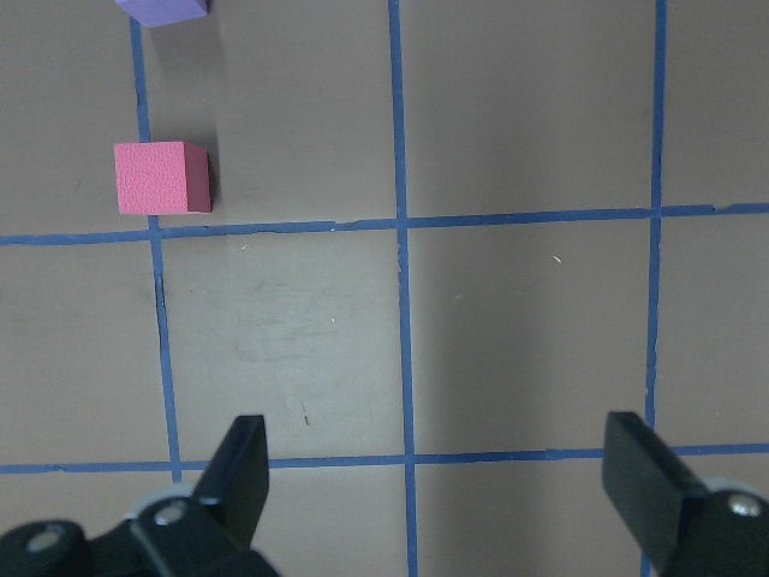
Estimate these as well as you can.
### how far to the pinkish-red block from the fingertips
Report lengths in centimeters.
40.0 centimeters.

